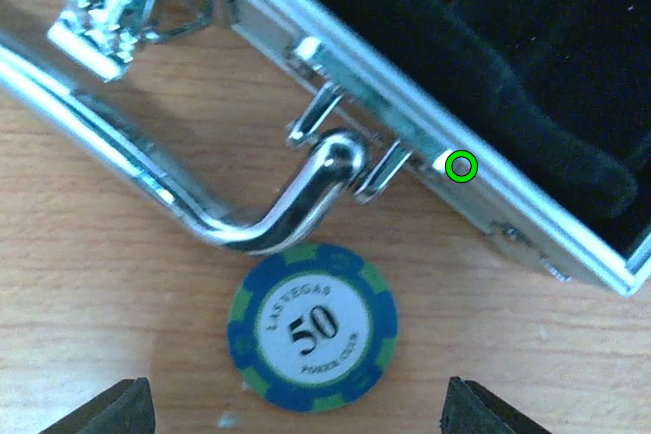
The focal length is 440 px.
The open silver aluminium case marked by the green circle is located 5.9 centimeters from the end effector's fingertips.
